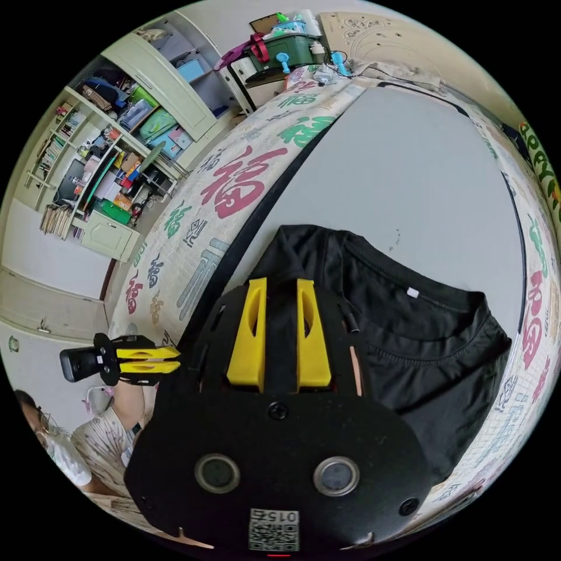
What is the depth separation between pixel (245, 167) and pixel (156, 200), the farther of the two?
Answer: About 154.2 centimeters
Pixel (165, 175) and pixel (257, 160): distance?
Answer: About 231.5 centimeters
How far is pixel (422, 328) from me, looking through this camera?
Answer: About 16.5 centimeters
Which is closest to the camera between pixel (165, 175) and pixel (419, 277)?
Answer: Pixel (419, 277)
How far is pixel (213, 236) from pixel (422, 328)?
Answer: About 43.6 centimeters
